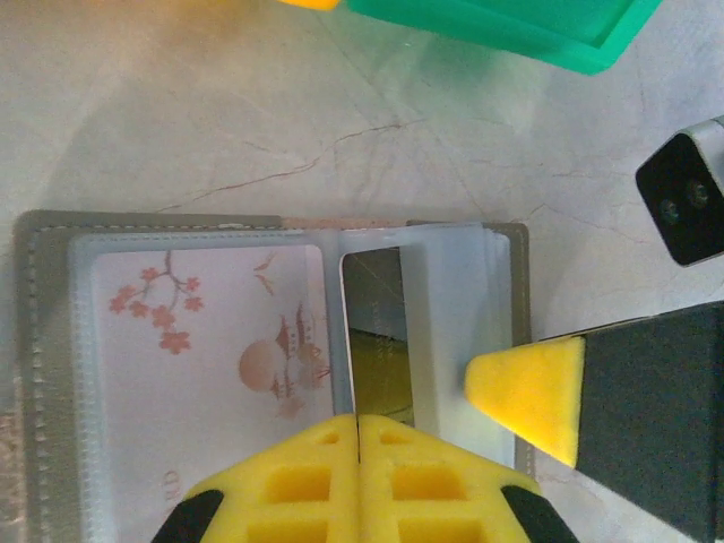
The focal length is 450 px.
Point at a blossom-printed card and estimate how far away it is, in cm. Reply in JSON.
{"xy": [212, 342], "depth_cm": 11.3}
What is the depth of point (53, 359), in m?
0.095
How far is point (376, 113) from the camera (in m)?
0.147
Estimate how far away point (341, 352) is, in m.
0.131
